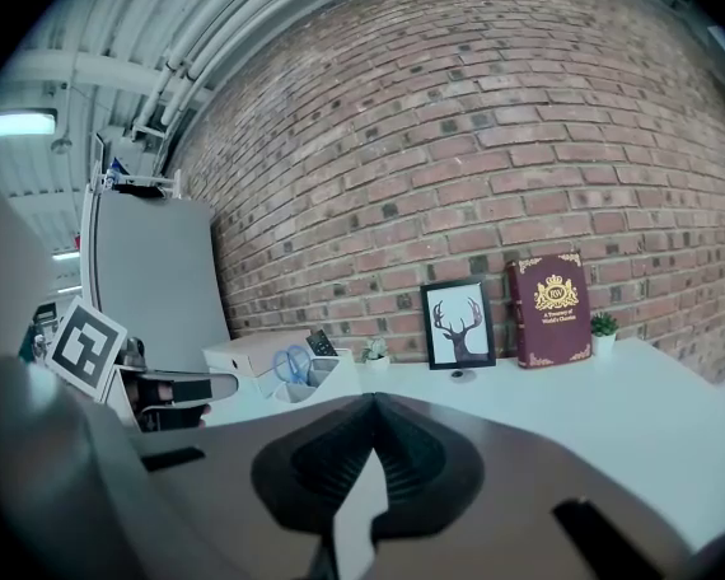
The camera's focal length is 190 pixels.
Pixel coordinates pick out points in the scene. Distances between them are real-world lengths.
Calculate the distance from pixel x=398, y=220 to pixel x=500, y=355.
42.4 cm
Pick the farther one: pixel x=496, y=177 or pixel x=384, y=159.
pixel x=384, y=159
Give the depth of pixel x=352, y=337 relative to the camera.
57.1 cm
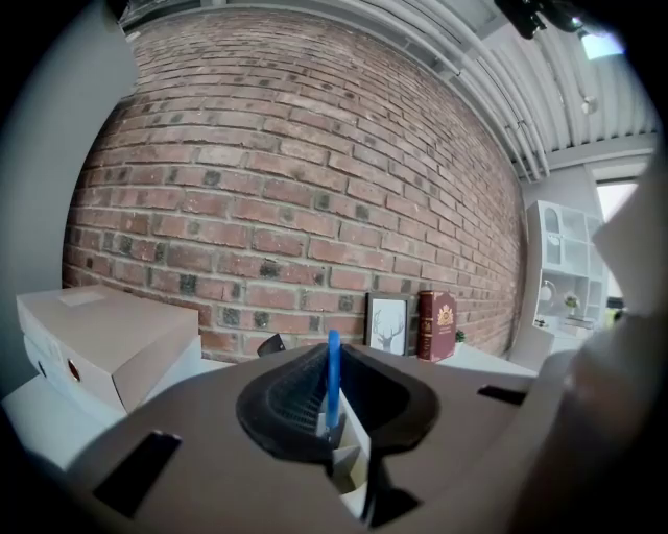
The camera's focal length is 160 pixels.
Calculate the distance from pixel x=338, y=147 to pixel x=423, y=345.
62.2 cm
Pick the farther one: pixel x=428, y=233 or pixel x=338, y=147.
pixel x=428, y=233
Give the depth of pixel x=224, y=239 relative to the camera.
29.1 cm
